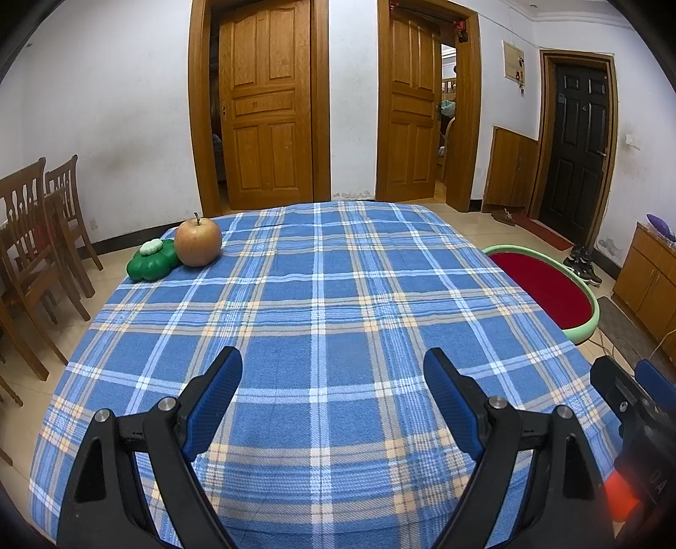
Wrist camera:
- the apple depth estimate: 29 centimetres
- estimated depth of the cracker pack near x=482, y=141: Can't see any cracker pack
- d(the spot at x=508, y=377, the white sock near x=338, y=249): Not in this picture
- farther from camera (the spot at x=429, y=275 vs the spot at x=502, y=251): The spot at x=502, y=251
- d_depth(the blue plaid cloth near x=321, y=304, the spot at x=225, y=374): 17 centimetres
